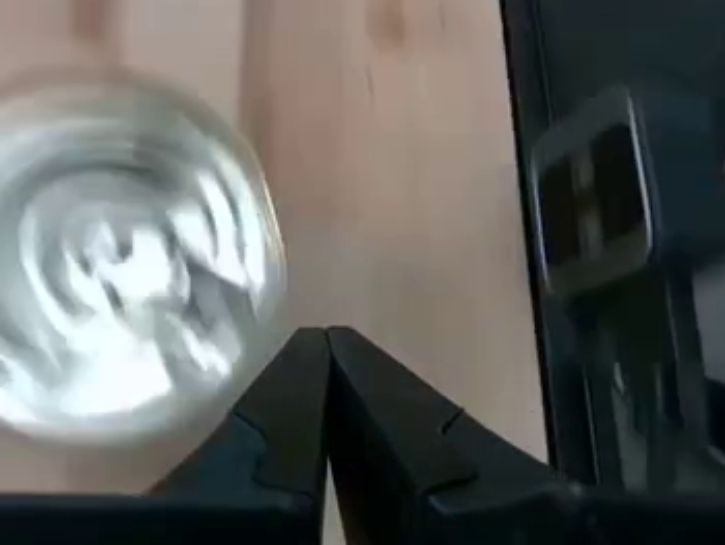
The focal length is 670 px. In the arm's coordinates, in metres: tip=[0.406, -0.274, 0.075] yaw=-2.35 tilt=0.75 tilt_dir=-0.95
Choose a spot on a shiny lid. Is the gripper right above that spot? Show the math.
Shiny lid: pixel (94, 280)
Going straight down, the gripper lands at: (263, 425)
Gap right in the image ≈ -0.046 m
Gap up in the image ≈ 0.031 m
Image right, in the arm's axes = (cos(yaw), sin(yaw)) = (cos(-2.35), sin(-2.35)) = (-0.703, -0.711)
Image up, in the arm's axes = (-sin(yaw), cos(yaw)) = (0.711, -0.703)
Move = gap right · image right + gap up · image up = -0.046 · (-0.703, -0.711) + 0.031 · (0.711, -0.703) = (0.054, 0.011) m
Target = tip + move = (0.406, -0.274) + (0.054, 0.011) = (0.460, -0.263) m
Distance to move = √(0.054² + 0.011²) = 0.055 m
Lined up (within 0.02 m)? 0.055 ≥ 0.02, so no
